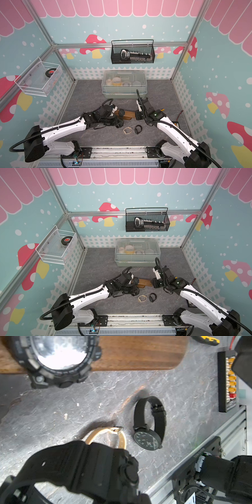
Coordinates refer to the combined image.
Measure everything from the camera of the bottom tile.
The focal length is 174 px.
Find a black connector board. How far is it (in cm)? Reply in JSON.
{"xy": [226, 383], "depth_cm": 42.6}
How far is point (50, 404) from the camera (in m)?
0.187
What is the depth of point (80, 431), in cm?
21.2
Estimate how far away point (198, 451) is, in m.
0.398
